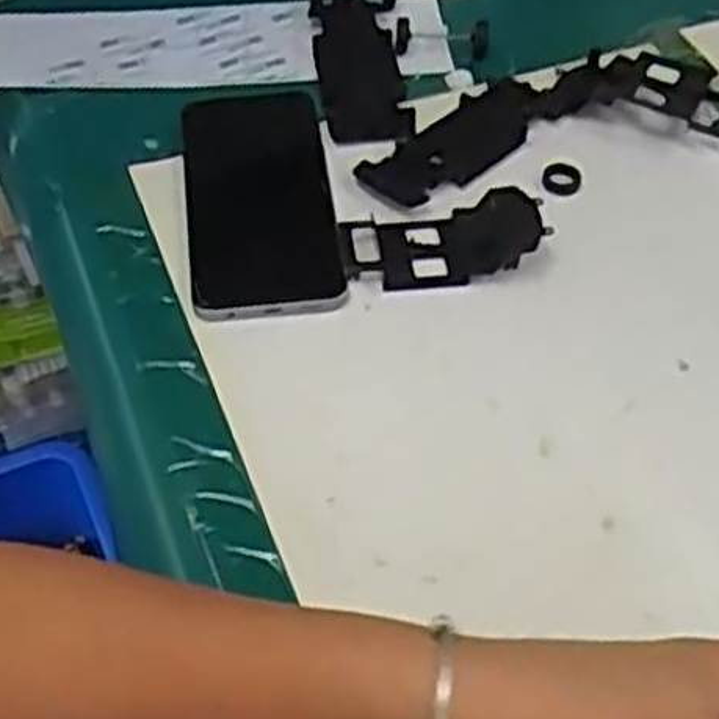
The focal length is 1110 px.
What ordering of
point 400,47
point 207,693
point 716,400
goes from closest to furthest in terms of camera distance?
point 207,693, point 716,400, point 400,47

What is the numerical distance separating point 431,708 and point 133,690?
92 millimetres

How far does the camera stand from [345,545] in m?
0.448

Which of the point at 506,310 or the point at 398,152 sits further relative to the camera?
the point at 398,152

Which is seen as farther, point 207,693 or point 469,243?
point 469,243

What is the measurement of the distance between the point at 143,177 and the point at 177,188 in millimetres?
22

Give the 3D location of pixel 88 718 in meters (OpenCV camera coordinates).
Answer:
(-0.085, 0.113, 0.340)

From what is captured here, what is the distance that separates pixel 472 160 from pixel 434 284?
0.291 feet

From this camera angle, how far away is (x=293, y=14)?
0.689 m

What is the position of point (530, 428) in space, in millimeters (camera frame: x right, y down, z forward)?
(73, 30, 484)

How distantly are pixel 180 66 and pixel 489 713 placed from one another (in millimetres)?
461

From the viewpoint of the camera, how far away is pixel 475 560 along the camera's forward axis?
44.9 cm

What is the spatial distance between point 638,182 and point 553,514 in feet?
0.711

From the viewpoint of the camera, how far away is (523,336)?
51.8 cm

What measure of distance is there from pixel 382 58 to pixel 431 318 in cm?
20.0

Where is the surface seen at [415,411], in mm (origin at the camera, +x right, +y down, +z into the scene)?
(24, 23, 489)

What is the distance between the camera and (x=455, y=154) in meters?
0.600

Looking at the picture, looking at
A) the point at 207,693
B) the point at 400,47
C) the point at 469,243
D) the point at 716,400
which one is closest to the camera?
the point at 207,693

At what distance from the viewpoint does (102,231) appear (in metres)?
0.572

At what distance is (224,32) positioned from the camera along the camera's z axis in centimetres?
68.3

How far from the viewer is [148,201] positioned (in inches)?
22.81

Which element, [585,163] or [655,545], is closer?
[655,545]

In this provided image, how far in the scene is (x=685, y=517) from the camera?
45.8 centimetres
